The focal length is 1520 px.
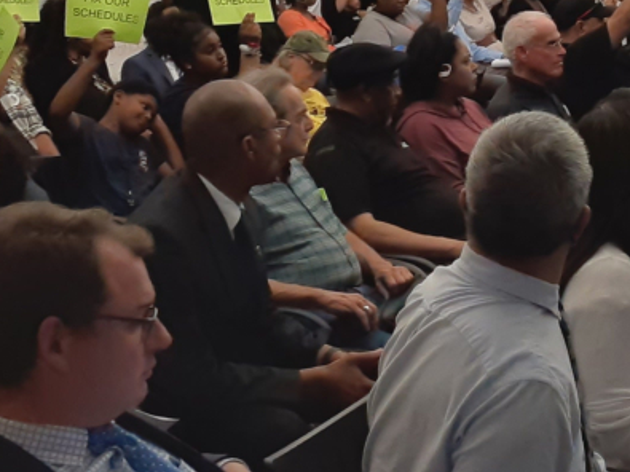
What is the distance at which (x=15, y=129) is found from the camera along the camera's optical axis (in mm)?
4571

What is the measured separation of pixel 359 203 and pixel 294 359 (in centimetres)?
104

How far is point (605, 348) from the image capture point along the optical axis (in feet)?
8.29

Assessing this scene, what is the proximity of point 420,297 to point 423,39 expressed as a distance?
2.52m

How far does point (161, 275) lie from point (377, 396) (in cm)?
86

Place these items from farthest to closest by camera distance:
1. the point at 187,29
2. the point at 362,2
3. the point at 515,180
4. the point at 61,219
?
the point at 362,2 > the point at 187,29 > the point at 515,180 > the point at 61,219

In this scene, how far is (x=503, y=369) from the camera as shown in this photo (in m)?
1.95

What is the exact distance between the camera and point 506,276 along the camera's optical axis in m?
2.07

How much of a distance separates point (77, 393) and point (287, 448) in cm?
52

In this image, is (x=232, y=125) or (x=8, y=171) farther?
(x=8, y=171)

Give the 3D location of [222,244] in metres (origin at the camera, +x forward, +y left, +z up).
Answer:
(3.02, 0.18, -0.02)

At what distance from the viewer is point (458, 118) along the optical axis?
15.3 feet

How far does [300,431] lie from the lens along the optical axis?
2936 millimetres

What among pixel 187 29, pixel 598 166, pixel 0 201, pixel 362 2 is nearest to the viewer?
pixel 598 166

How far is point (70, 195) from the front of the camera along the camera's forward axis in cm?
454

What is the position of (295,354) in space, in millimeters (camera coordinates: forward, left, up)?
(3212, 38, -249)

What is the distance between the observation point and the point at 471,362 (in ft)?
6.49

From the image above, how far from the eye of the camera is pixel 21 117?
5.01 meters

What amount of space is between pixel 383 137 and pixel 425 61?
38cm

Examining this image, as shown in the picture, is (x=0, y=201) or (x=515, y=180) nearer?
(x=515, y=180)

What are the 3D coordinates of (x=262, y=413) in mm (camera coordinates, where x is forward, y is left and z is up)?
(2911, 98, -337)

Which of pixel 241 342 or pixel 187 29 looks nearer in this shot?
pixel 241 342

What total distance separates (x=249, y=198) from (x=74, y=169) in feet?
3.93
